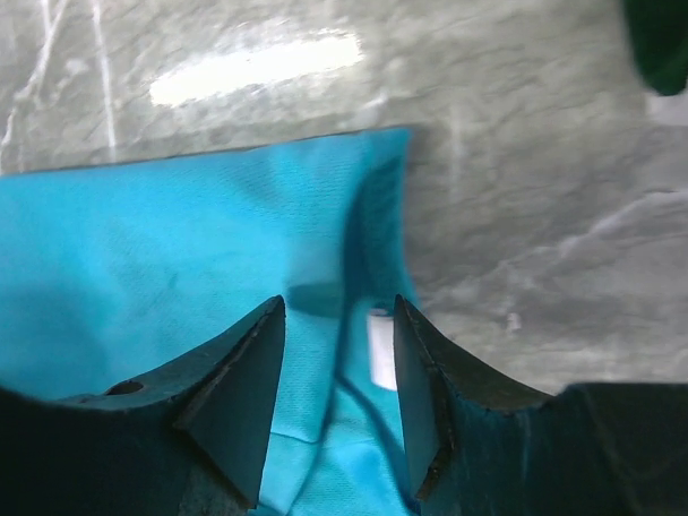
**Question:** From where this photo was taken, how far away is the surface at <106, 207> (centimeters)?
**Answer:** 16.4

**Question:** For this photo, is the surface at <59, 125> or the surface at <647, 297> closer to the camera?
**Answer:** surface at <647, 297>

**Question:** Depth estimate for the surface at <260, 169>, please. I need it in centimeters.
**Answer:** 14.0

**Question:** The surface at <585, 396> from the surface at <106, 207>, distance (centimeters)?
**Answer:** 17.1

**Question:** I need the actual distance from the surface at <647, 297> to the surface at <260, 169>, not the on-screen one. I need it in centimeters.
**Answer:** 12.6

